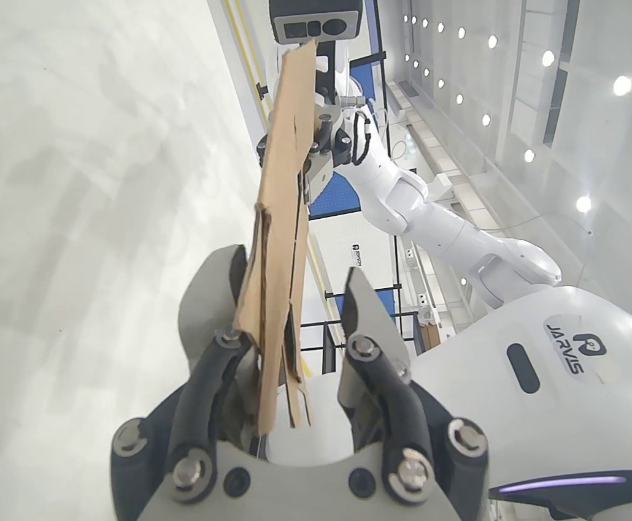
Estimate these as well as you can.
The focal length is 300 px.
> what is distance of pixel column 604, row 94 to the camera
Round it. Answer in a sentence.
The depth of pixel column 604, row 94 is 3.2 m.
> depth from camera for pixel column 25, row 62
Round it. Answer in a sentence.
In camera coordinates, pixel column 25, row 62 has a depth of 0.2 m.
> Camera-wise, pixel column 489, row 147 or pixel column 336, row 125, which is closer? Answer in a sentence.
Pixel column 489, row 147 and pixel column 336, row 125 differ in depth, and the closer of them is pixel column 336, row 125.
> how much further is pixel column 321, row 231 than pixel column 5, row 494 from the cam
Round it. Answer in a sentence.
Taking pixel column 5, row 494 as the reference, pixel column 321, row 231 is farther away by 3.6 m.
> How far into the scene is pixel column 526, row 179, counting from the camera? Round it. Answer in a sentence.
In this image, the depth of pixel column 526, row 179 is roughly 4.7 m.
